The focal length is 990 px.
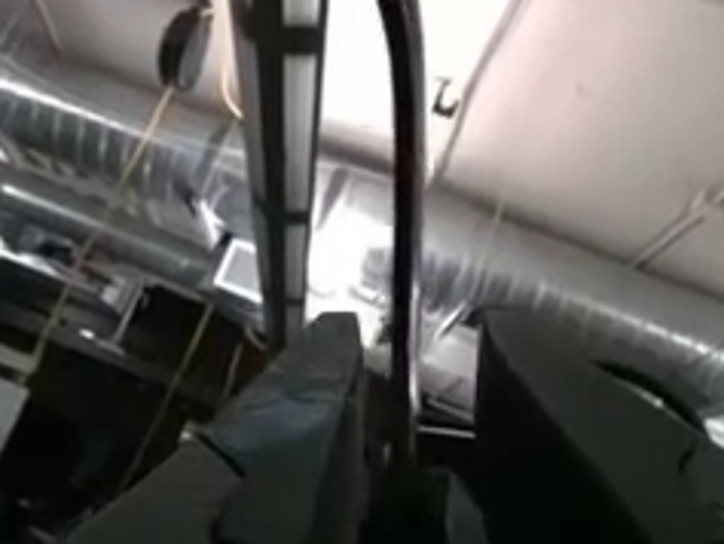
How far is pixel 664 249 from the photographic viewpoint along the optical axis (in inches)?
133.23

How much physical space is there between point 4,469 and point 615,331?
8.054 feet

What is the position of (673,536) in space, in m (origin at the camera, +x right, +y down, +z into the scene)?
(0.019, 0.016, 0.063)

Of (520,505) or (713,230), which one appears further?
(713,230)

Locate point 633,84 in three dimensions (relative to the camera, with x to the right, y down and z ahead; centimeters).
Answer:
(73.1, -50.9, 266.7)

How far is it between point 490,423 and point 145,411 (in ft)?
13.781

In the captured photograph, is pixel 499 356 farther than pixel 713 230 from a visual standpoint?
No

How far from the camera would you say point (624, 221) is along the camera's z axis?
3.320 meters

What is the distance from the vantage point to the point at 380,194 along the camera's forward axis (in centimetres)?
350.0

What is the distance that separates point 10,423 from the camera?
4119 mm

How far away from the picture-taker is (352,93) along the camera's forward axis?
3.143 metres

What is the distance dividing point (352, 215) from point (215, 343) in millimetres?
1151

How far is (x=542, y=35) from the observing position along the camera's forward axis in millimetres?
2617

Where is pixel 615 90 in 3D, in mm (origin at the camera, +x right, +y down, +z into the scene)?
(694, -502, 2718)

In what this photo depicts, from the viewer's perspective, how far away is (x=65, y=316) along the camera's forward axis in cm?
430.0

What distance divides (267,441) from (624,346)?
3.545 meters

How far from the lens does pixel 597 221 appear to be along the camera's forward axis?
3372 millimetres

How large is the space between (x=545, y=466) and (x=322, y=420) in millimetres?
19

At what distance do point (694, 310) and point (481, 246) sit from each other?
764mm

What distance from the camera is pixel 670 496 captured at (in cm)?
6.8
